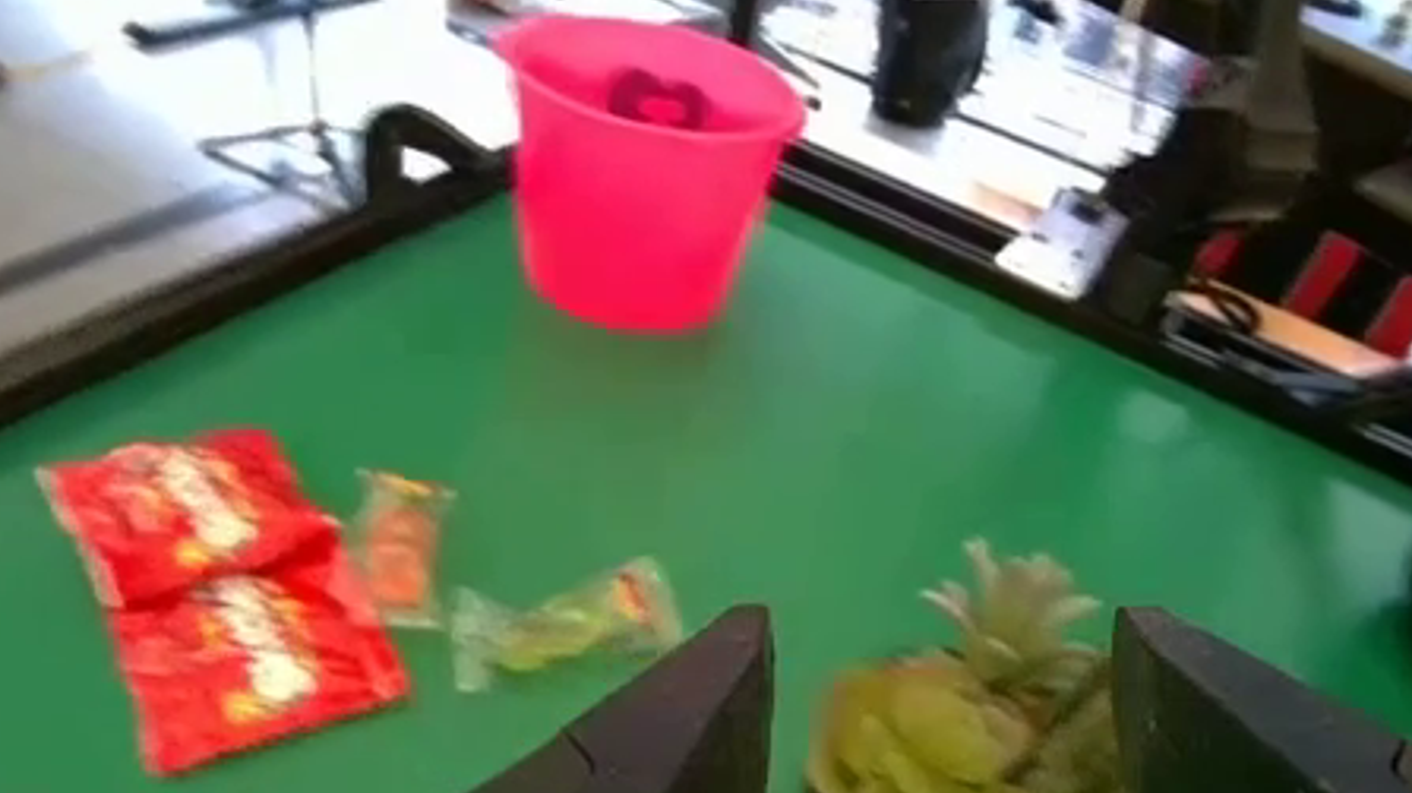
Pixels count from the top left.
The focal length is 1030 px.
the shiny red candy packet located at 181,513-the bucket located at 677,181 closer to camera: the shiny red candy packet
distance from camera to the small potted succulent located at 968,781: 27.5 cm
width across the bucket located at 677,181: 12.3 cm
